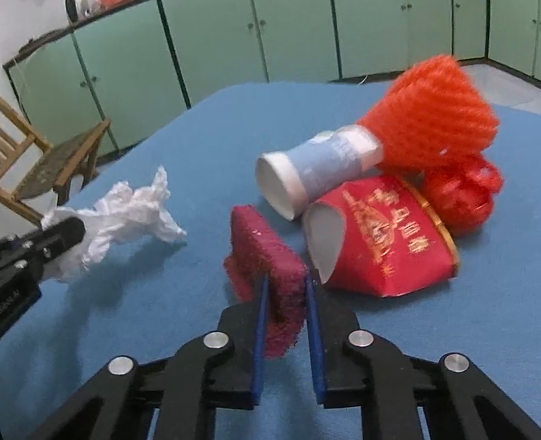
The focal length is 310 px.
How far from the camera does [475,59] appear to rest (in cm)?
179.9

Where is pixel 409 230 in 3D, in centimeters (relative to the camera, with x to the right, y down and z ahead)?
(8.6, 0.7, 18.1)

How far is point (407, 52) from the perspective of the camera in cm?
162.6

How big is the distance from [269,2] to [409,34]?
91.2 centimetres

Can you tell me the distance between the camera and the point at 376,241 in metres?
0.18

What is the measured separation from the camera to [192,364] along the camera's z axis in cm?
6.9

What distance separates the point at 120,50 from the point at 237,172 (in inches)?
53.75

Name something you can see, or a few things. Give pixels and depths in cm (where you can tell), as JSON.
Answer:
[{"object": "orange foam net", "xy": [434, 117]}, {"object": "red plastic bag", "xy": [465, 199], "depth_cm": 17.3}, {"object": "blue-and-white paper cup", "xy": [322, 168], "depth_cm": 20.5}, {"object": "crumpled white tissue", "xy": [129, 219], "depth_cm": 19.0}, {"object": "red paper cup", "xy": [383, 250], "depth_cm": 17.7}]

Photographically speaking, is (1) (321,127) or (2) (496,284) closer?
(2) (496,284)

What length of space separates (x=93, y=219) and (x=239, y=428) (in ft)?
0.51

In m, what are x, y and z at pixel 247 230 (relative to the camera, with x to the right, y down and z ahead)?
(-0.012, 0.005, 0.159)

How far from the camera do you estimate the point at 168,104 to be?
4.835 feet

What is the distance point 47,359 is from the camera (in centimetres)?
17.4

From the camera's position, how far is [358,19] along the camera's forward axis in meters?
1.43

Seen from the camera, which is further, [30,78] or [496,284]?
[30,78]

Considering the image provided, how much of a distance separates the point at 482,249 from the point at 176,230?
8.55 inches

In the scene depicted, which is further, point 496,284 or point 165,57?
point 165,57

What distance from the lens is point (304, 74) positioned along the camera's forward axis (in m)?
1.59
